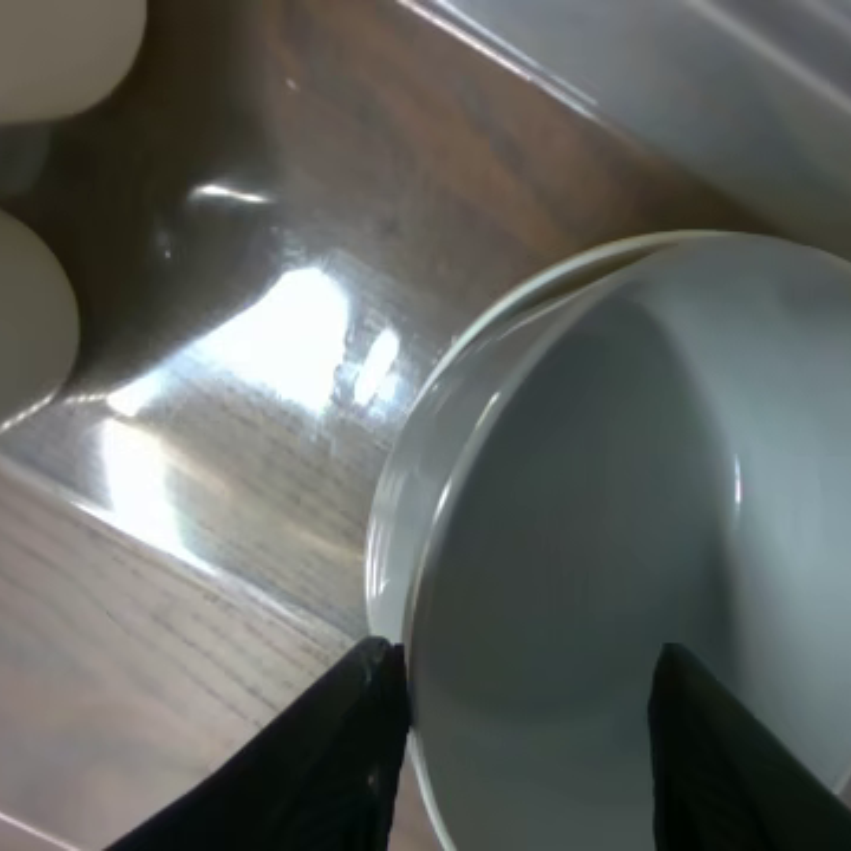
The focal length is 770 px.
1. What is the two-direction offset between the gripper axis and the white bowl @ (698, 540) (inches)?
right: 1.6, down: 1.2
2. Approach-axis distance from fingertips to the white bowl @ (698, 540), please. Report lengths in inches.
3.2
